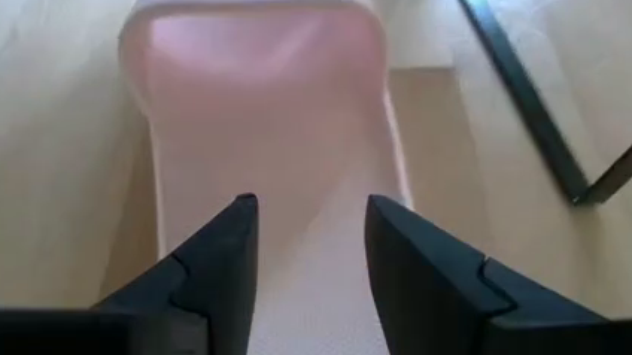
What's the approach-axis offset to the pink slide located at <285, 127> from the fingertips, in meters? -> Approximately 0.096 m
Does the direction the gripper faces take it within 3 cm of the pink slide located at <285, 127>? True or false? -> True
